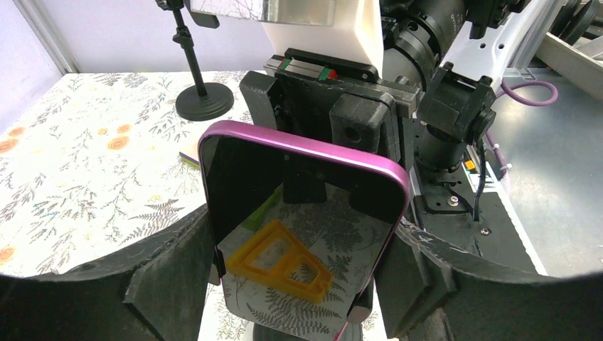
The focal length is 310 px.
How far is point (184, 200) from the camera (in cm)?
44.5
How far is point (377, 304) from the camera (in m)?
0.335
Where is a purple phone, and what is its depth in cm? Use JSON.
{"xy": [317, 186], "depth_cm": 10.0}
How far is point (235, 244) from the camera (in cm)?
12.9
